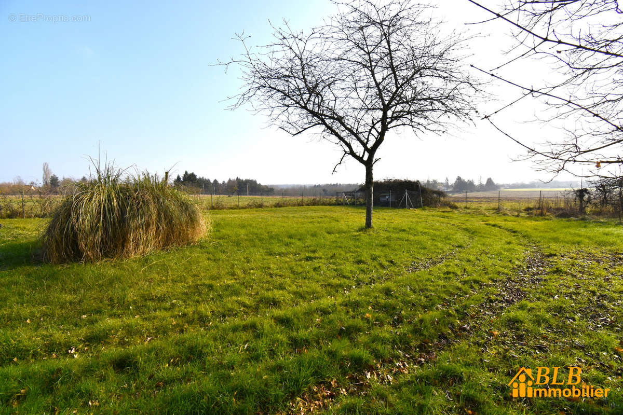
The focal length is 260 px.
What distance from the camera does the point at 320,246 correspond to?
8242 mm

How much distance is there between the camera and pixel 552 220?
17.4m

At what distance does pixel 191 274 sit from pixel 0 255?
5022mm

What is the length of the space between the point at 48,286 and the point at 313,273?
17.1 ft

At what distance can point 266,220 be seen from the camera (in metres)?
12.7

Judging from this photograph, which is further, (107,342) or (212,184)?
(212,184)

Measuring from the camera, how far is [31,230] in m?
9.61

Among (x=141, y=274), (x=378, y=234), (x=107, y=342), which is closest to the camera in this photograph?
(x=107, y=342)

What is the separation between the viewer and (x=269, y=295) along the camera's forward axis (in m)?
4.93

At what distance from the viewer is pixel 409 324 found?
4.07 meters

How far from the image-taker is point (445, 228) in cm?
1209

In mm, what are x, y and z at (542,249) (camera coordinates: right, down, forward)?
(8333, 1524, 9195)

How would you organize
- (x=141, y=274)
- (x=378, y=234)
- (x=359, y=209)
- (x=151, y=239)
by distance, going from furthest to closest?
(x=359, y=209) > (x=378, y=234) > (x=151, y=239) > (x=141, y=274)

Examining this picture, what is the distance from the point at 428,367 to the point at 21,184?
100ft

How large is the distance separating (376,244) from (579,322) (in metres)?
4.91

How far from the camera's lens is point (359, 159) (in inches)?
427

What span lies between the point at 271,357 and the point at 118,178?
7271 mm

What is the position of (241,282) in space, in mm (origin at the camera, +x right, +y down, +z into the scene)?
(-1502, 1624, 5488)

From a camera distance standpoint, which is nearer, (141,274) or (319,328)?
(319,328)

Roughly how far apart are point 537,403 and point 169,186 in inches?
377

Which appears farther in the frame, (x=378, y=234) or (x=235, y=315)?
(x=378, y=234)

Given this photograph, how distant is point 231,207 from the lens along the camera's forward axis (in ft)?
83.7

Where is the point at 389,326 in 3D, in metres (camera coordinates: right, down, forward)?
(1.23, 1.89, 4.05)
